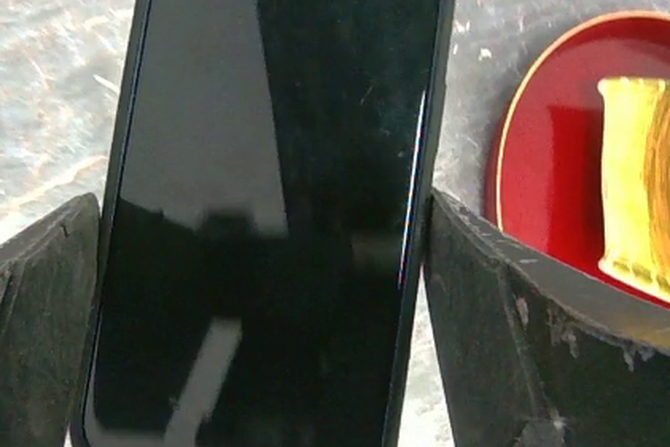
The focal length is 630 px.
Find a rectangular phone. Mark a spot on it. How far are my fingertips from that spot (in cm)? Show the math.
Where the fingertips would meet: pixel (263, 210), depth: about 14.9 cm
Rectangular phone: pixel (277, 139), depth: about 14.1 cm
Ahead = object depth - fingertip depth = 14.1 - 14.9 = -0.8 cm
Right of the fingertips: about 0.3 cm
Down from the fingertips: about -1.7 cm
Straight-line distance = sqrt(ahead^2 + right^2 + down^2) = sqrt((-0.8)^2 + 0.3^2 + (-1.7)^2) = 1.9 cm
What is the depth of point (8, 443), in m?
0.092
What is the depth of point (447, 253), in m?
0.123
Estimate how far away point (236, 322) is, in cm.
13.7
